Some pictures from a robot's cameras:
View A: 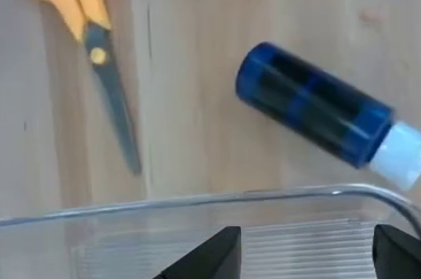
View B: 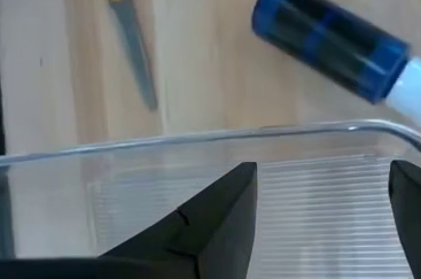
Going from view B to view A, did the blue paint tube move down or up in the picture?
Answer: down
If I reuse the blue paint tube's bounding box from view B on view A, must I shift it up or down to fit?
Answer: down
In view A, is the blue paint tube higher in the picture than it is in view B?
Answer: no
